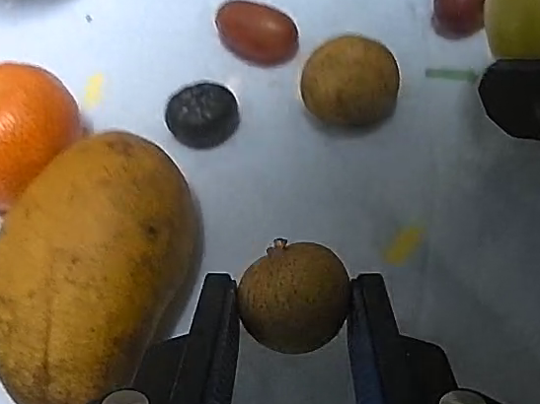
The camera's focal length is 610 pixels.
**Question:** Is the horizontal gap from the yellow mango to the right edge bigger than half the image width?
**Answer:** Yes

**Question:** To tow the yellow mango further from the centre of the photo, which side of it should the rope be tied to, left or right?
**Answer:** Left

